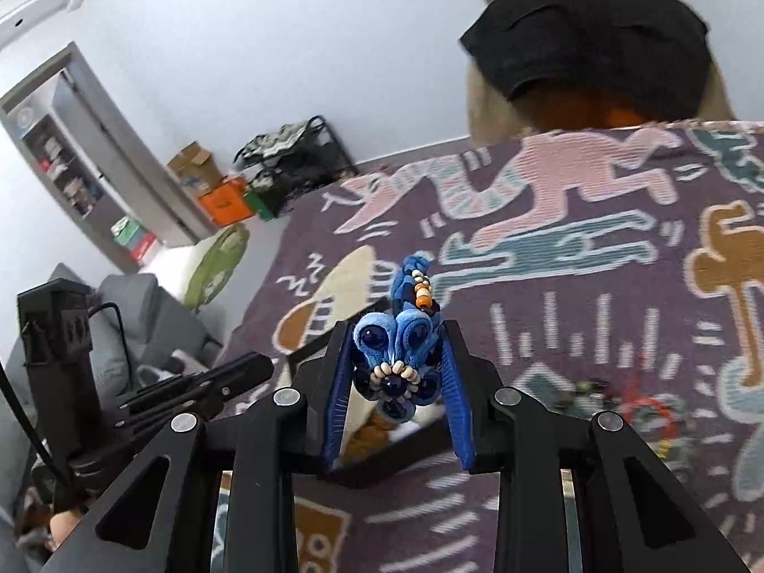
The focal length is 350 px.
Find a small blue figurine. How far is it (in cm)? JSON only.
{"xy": [396, 358], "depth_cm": 10.3}
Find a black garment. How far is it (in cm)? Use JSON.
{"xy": [620, 36], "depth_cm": 41.4}
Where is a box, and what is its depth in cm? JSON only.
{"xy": [193, 165], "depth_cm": 217.9}
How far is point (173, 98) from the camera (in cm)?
189.7
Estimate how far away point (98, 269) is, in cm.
173.0
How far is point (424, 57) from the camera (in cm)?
148.7
